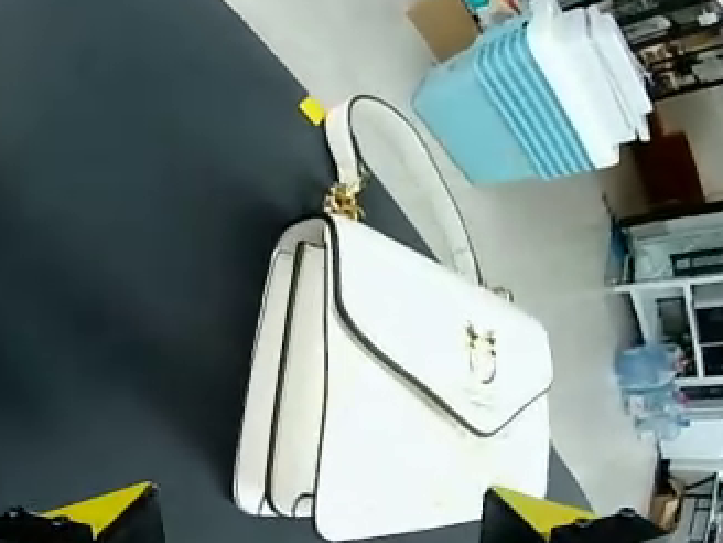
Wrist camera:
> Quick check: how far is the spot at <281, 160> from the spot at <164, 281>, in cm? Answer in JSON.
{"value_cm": 10.0}
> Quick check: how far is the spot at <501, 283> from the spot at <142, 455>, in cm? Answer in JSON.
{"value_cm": 195.9}
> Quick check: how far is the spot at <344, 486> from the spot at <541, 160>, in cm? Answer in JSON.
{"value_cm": 166.3}
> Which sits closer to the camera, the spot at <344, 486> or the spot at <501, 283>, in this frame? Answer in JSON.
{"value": "spot at <344, 486>"}
